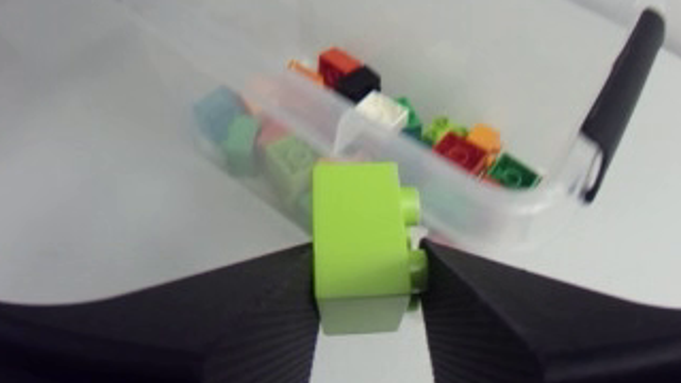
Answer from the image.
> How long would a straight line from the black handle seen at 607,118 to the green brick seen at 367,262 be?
approximately 10.2 centimetres
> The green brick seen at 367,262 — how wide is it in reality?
approximately 1.9 centimetres
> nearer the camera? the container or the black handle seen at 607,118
the black handle
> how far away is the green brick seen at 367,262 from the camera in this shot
approximately 9.0 centimetres
